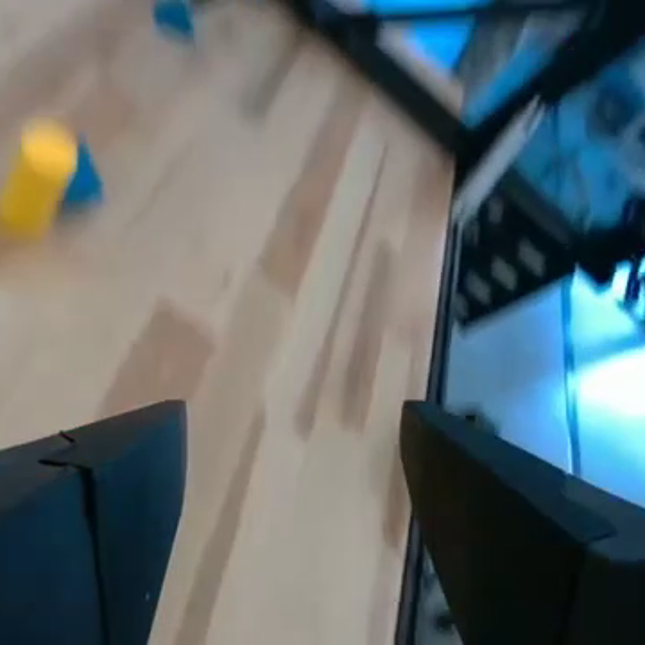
Question: If each half of the frame held a separate inventory, which half's inventory, left or right, would contain the yellow block at pixel (43,171)?
Answer: left

Question: To set a sponge in the same half of the image as the small blue block at pixel (83,194), should the robot put it in the left or right half?
Answer: left

